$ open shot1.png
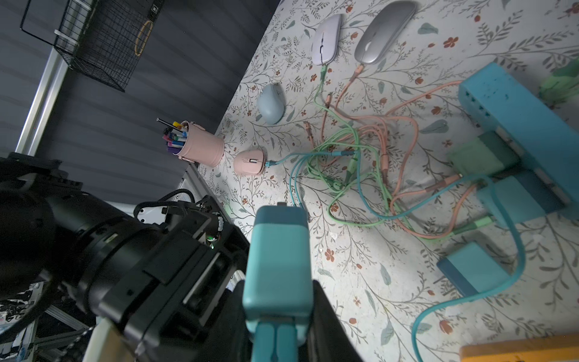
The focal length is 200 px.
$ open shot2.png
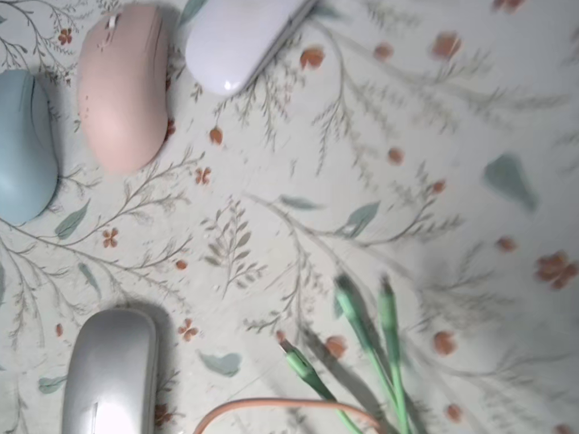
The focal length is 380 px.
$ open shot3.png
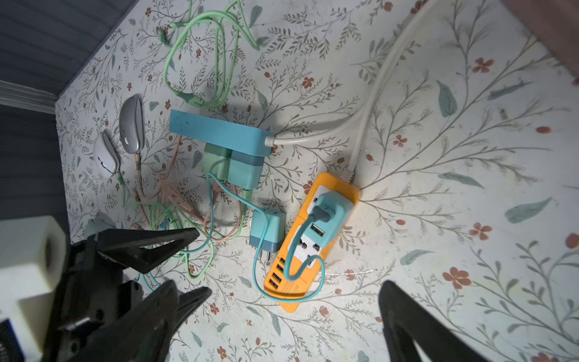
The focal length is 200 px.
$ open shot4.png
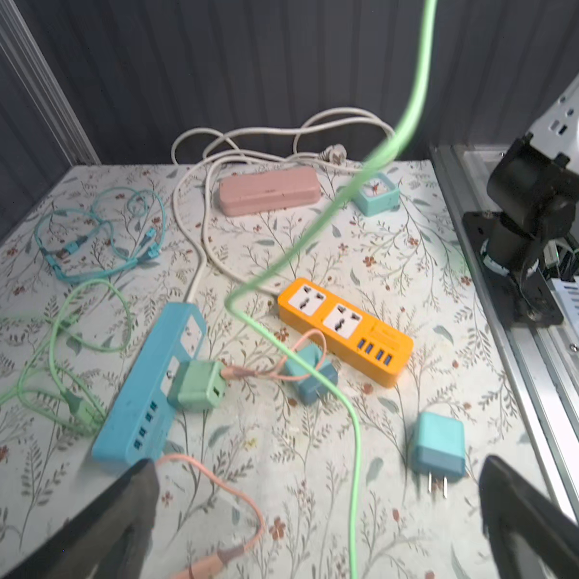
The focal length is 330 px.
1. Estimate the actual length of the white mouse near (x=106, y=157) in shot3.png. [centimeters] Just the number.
10.1
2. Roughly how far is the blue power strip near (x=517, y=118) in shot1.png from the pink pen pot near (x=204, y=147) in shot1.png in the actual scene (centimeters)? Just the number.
58.3
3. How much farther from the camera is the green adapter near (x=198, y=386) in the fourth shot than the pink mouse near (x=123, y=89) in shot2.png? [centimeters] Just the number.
6.9
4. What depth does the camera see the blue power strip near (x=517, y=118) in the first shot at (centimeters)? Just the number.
19.7
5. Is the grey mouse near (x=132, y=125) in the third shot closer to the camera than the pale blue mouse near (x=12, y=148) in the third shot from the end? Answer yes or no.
No
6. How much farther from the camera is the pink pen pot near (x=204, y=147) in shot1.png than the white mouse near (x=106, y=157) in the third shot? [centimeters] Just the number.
12.5
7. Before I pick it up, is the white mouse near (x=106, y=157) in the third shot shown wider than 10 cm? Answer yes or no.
No
